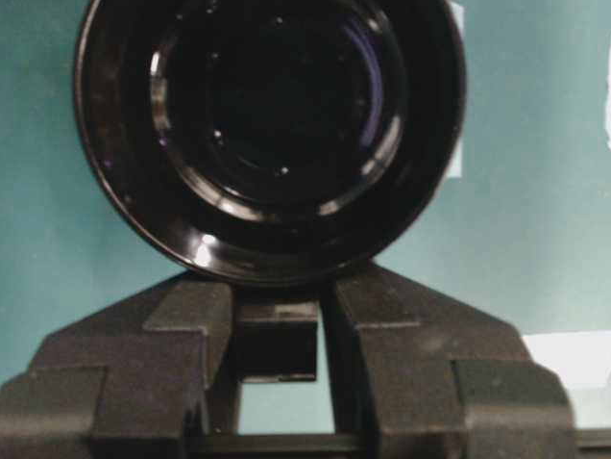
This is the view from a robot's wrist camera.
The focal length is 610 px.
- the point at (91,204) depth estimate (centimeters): 18.1
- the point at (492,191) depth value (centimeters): 17.6
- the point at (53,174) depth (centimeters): 18.0
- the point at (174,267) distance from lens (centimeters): 18.5
